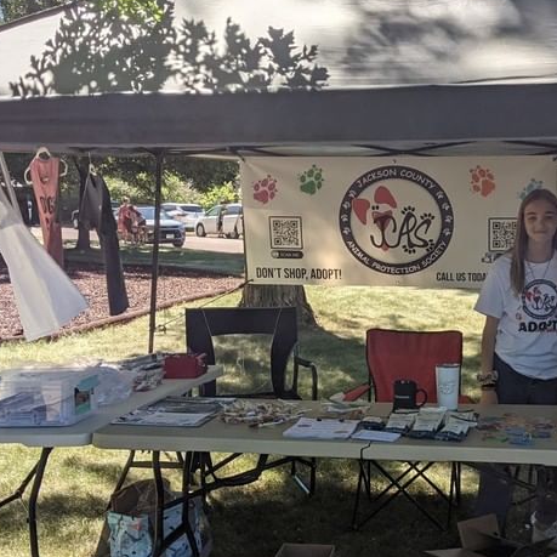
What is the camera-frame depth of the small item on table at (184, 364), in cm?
399.2
